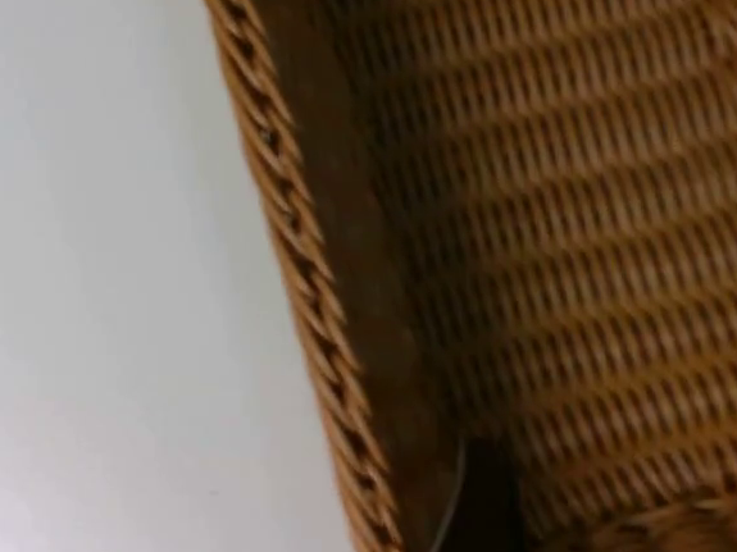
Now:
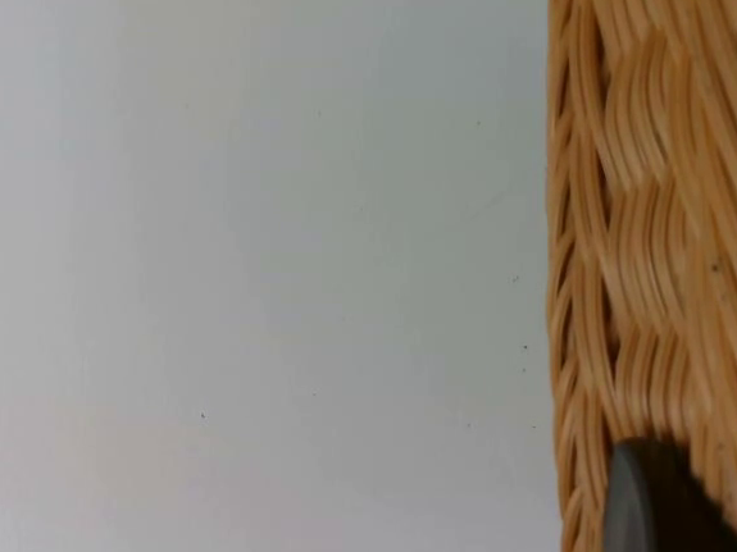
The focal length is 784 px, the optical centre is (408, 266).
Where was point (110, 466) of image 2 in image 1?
[130, 541]
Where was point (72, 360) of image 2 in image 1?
[79, 451]
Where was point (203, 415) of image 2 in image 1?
[202, 478]
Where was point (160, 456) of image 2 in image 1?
[172, 524]
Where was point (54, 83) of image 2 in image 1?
[18, 212]
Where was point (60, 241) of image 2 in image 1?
[49, 347]
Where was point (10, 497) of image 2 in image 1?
out of view
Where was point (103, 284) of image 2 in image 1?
[91, 377]
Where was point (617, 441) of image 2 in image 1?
on the gripper
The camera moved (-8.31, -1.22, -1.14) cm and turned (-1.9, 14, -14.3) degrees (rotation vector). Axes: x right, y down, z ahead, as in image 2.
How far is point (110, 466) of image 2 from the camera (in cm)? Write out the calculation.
In image 1: (130, 541)
Lens distortion: small
Corrected for the turn = (130, 541) rotated by (1.9, -14, 14.3) degrees = (-173, 436)
Parallax in x = -173 − 110 = -283 px
Pixels from centre = -173 − 408 = -581 px
Depth = (focal length × move right − pixels from centre × move ahead) ÷ parallax = (784 × (-8.31) − (-581) × (-1.14)) ÷ (-283) = (-6515.04 − 662.34) ÷ (-283) = -7177.38 ÷ (-283) = 25.4 cm
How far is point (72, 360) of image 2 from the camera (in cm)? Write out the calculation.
In image 1: (79, 451)
Lens distortion: small
Corrected for the turn = (79, 451) rotated by (1.9, -14, 14.3) degrees = (-213, 325)
Parallax in x = -213 − 72 = -285 px
Pixels from centre = -213 − 408 = -621 px
Depth = (focal length × move right − pixels from centre × move ahead) ÷ parallax = (784 × (-8.31) − (-621) × (-1.14)) ÷ (-285) = (-6515.04 − 707.94) ÷ (-285) = -7222.98 ÷ (-285) = 25.3 cm
